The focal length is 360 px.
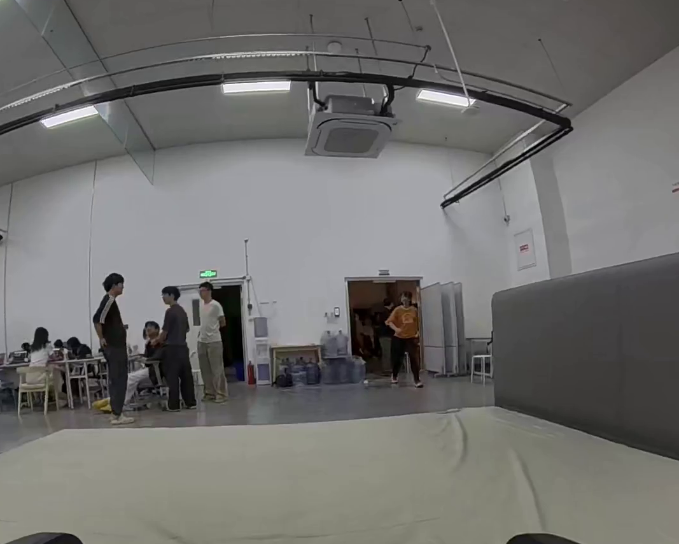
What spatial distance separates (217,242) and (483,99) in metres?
5.52

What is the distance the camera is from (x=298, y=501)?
0.63 meters

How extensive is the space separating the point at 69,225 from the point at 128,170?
1.84 metres

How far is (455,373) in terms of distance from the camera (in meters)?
6.57

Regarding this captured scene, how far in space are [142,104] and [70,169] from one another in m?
2.91

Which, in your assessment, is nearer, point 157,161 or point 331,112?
point 331,112

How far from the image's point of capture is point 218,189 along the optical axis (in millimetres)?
7477

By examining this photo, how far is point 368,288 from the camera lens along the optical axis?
25.803ft

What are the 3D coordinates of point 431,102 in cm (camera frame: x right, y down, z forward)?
(191.2, -349.0, 692.1)

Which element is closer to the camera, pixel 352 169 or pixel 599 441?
pixel 599 441

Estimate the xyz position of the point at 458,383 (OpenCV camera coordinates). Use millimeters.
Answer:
(2069, 1805, 5789)

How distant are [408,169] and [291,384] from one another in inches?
215.93

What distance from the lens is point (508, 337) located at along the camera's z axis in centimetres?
141.8

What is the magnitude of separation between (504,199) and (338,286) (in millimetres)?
4838

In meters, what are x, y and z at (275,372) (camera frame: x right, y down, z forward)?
(-1.195, 1.882, 6.572)

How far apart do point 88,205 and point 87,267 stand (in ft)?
4.90

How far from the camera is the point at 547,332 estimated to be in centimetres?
117.3

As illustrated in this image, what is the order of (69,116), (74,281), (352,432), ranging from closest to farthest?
(352,432) < (69,116) < (74,281)

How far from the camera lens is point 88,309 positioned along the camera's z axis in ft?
21.02

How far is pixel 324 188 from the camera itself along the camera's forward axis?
310.65 inches

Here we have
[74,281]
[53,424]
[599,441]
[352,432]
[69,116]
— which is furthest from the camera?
[74,281]

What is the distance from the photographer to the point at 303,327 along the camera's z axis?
7174mm

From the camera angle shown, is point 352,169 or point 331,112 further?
point 352,169
